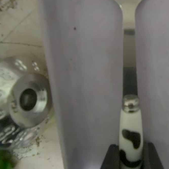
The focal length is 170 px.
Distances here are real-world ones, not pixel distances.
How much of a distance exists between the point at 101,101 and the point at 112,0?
0.166 feet

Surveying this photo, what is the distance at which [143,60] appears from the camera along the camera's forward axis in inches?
3.13

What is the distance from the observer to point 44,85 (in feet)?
0.313

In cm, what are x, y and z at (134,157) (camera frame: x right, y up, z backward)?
(2.5, -3.4, -8.7)

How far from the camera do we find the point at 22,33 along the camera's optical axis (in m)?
0.106

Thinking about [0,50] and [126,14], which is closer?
[126,14]

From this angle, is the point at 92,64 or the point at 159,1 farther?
the point at 92,64

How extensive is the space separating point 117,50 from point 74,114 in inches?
1.68

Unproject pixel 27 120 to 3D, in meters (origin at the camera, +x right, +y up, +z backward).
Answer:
(-0.024, -0.014, -0.090)

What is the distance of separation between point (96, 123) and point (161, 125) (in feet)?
0.121

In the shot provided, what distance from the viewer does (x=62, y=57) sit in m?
0.093

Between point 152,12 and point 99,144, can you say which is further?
point 99,144

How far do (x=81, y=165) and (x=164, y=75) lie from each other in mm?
73

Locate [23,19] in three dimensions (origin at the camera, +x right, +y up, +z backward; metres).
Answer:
(-0.032, 0.034, -0.102)

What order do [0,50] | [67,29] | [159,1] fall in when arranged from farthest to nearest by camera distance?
[0,50]
[67,29]
[159,1]

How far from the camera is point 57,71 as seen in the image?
92 mm

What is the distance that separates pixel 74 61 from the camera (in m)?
0.095

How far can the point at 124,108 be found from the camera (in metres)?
0.083

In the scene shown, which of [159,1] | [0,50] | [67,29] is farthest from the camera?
[0,50]

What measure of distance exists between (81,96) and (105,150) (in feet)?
0.113

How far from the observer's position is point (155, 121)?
8.9 centimetres

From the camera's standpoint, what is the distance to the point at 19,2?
0.100 meters

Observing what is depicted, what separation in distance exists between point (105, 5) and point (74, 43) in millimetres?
25
